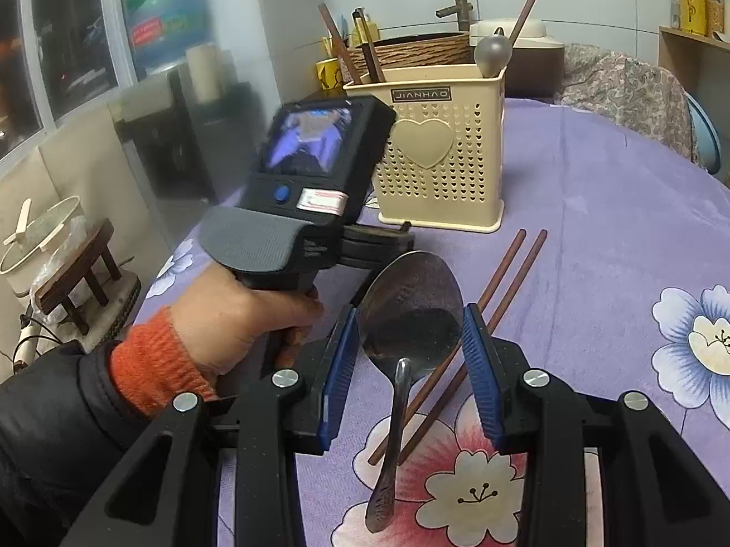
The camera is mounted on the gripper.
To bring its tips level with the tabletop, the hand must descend 10.8 cm.
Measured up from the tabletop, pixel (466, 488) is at 0.0 cm.
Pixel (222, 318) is 10.1 cm above the tabletop.
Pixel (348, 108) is 16.1 cm above the tabletop.
